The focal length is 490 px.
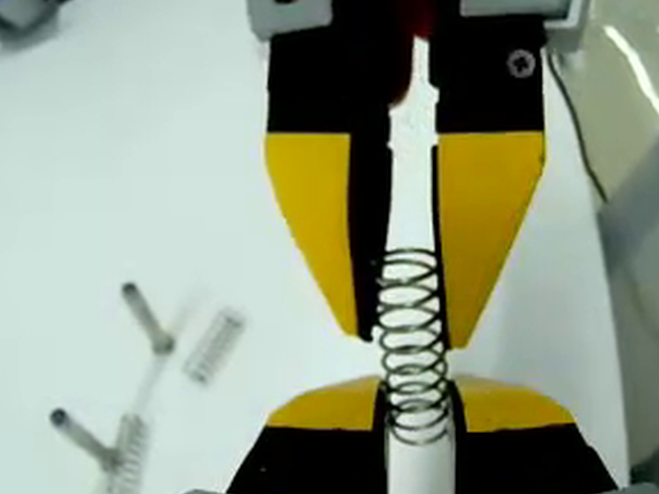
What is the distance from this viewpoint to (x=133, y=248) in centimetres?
36.7

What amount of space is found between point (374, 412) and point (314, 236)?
0.125 feet

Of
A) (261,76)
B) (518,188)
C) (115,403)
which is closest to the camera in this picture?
(518,188)

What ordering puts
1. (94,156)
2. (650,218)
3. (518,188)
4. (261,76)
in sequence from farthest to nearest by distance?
(261,76) > (94,156) > (650,218) > (518,188)

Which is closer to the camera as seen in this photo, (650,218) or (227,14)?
(650,218)

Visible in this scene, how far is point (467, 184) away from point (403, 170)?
1.067 feet

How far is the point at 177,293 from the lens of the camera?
0.332 meters

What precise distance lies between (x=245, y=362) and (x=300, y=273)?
0.254 ft

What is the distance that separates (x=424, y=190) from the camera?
15.02 inches

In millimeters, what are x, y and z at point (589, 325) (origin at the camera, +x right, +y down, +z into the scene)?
(157, 55, 270)

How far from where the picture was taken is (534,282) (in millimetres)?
302

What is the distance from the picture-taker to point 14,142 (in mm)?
517

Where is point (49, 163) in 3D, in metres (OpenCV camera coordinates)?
(-0.316, -0.076, 0.473)

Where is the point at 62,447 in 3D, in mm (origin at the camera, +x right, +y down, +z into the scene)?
(-166, 129, 249)

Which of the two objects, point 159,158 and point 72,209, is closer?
point 72,209

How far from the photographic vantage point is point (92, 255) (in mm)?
366

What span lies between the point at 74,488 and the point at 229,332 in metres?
0.145

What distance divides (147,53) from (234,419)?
0.606 metres

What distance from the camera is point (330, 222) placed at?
0.323 ft

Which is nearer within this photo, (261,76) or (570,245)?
(570,245)

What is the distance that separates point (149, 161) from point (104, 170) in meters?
0.052

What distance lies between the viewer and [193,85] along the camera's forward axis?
0.566 metres

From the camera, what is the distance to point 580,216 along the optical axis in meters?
0.338
